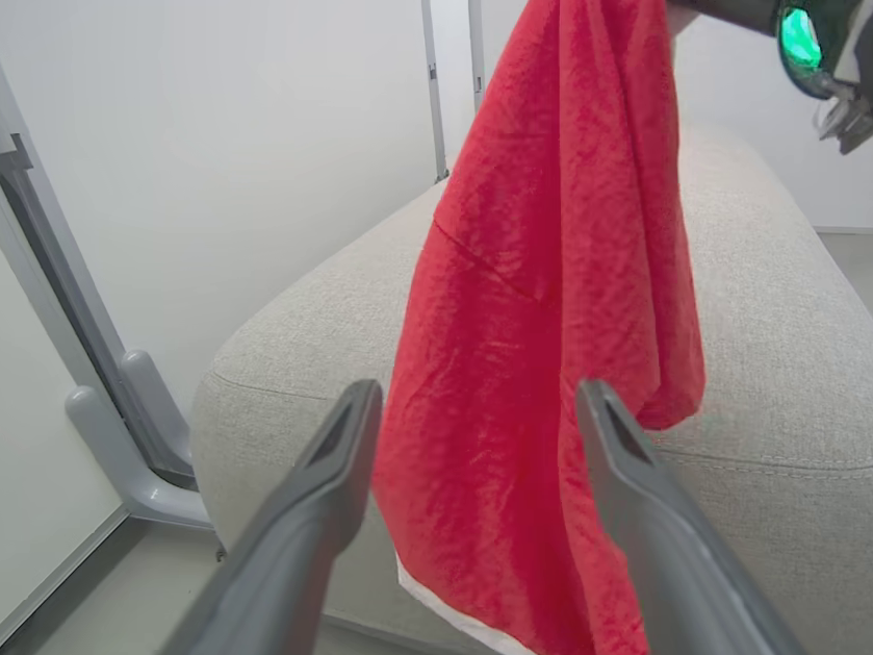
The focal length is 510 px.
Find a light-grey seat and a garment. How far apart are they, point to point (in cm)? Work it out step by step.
Light-grey seat: at (806, 454), depth ~ 27.8 cm
Garment: at (551, 305), depth ~ 19.9 cm
Offset in the image plane ~ 16.7 cm
Depth offset = 27.8 - 19.9 = 7.9 cm
Straight-line distance = sqrt(offset in the image plane**2 + depth offset**2) = sqrt(16.7**2 + 7.9**2) = 18.5 cm
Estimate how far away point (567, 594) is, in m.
0.212
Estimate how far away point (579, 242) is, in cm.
18.1
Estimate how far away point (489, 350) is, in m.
0.203
